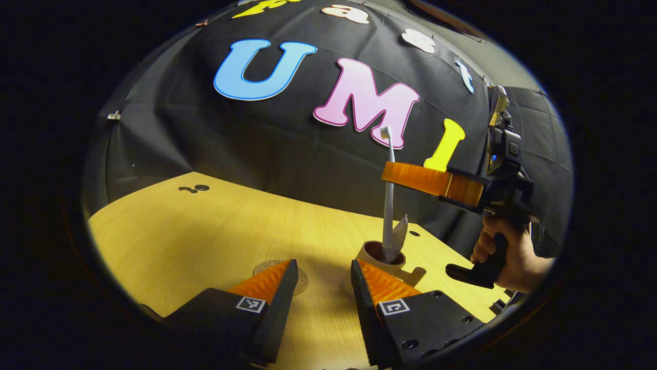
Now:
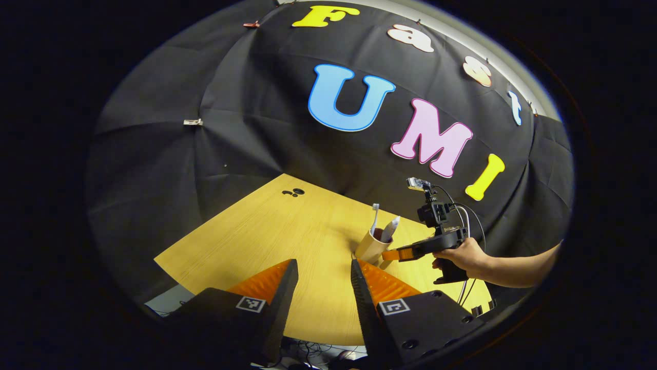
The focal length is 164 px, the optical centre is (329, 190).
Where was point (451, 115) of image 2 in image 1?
[389, 75]
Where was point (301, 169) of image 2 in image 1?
[211, 163]
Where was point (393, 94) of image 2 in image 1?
[314, 56]
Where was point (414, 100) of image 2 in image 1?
[341, 60]
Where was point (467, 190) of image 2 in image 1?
[426, 164]
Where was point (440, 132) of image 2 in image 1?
[378, 93]
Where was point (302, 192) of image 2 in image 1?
[206, 188]
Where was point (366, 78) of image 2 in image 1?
[284, 44]
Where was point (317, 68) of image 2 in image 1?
[234, 44]
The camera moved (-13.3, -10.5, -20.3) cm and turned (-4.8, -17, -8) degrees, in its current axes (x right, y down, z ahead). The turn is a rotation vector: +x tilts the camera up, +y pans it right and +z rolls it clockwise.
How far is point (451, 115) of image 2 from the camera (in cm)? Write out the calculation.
In image 1: (389, 75)
Lens distortion: too large to triangulate
Estimated depth ≈ 51.9 cm
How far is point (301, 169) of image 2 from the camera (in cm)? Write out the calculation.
In image 1: (211, 163)
Lens distortion: too large to triangulate
Estimated depth ≈ 78.6 cm
